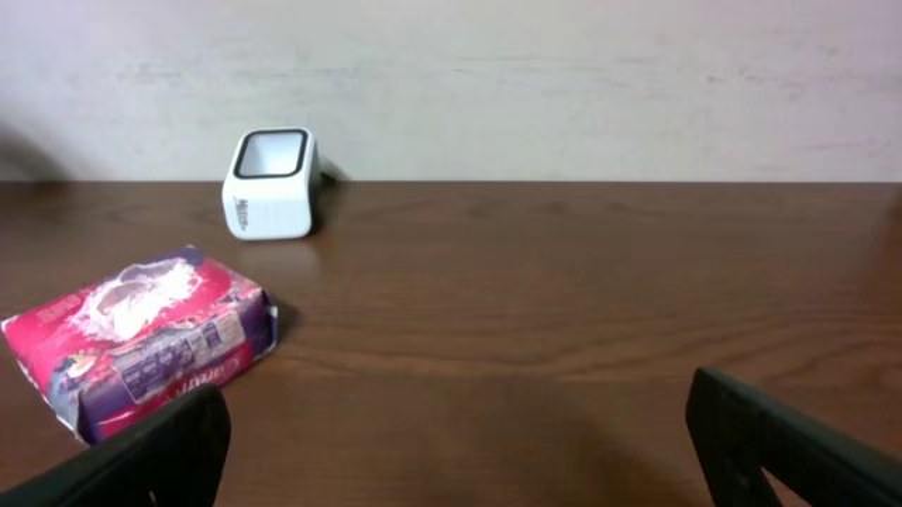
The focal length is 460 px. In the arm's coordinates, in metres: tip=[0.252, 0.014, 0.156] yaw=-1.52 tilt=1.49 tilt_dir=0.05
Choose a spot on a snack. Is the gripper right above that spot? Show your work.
Snack: at (164, 330)
Going straight down, the gripper lands: below the image
Offset right in the image ≈ -0.177 m
Offset up in the image ≈ 0.153 m
Image right, in the arm's axes = (cos(yaw), sin(yaw)) = (cos(-1.52), sin(-1.52)) = (0.051, -0.999)
Image up, in the arm's axes = (-sin(yaw), cos(yaw)) = (0.999, 0.051)
Move = offset right * image right + offset up * image up = -0.177 * (0.051, -0.999) + 0.153 * (0.999, 0.051) = (0.144, 0.185) m
Goal = tip + move = (0.252, 0.014) + (0.144, 0.185) = (0.396, 0.199) m
Distance to move = sqrt(0.144^2 + 0.185^2) = 0.234 m
Lined up (within 0.02 m)? 0.234 >= 0.02, so no
